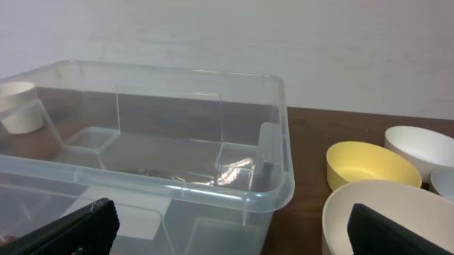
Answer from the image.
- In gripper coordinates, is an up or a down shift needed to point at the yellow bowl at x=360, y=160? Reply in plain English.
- In the end effector's frame, pointing straight at the yellow bowl at x=360, y=160 requires the gripper to move down.
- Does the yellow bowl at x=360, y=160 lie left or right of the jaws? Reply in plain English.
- In the photo, the yellow bowl at x=360, y=160 is found to the right of the gripper.
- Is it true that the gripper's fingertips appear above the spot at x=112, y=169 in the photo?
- No.
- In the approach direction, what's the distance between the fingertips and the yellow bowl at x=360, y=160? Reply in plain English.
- Along the gripper's pointing direction, the yellow bowl at x=360, y=160 lies ahead of the fingertips by 26.7 centimeters.
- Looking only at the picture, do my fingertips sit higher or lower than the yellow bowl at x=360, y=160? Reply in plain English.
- In the picture, the fingertips appear lower than the yellow bowl at x=360, y=160.
